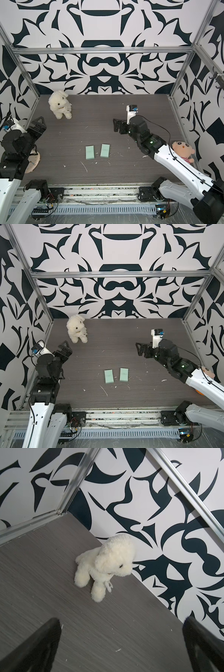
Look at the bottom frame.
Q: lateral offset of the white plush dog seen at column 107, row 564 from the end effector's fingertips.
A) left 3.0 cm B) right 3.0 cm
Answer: A)
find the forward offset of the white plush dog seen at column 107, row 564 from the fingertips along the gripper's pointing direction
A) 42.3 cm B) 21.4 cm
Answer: B)
